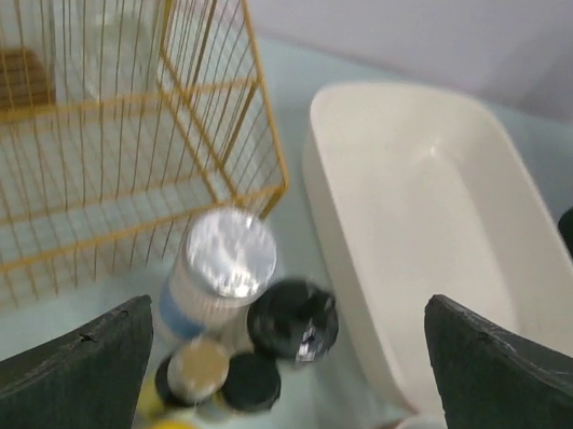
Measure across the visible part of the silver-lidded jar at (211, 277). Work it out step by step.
Actual span: about 5.4 cm
Edge pixels: (175, 261), (257, 297)
Span in pixels = sqrt((257 - 175)^2 + (297 - 261)^2) = 90 px
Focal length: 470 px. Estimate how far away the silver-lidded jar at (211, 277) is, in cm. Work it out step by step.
Depth = focal length * actual span / span in pixels = 470 * 5.4 / 90 = 28.2 cm
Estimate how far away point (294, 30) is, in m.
0.590
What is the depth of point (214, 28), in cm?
56.6
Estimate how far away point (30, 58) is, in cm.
33.7
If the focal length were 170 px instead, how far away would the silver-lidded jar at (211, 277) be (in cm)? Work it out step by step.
Depth = focal length * actual span / span in pixels = 170 * 5.4 / 90 = 10.2 cm
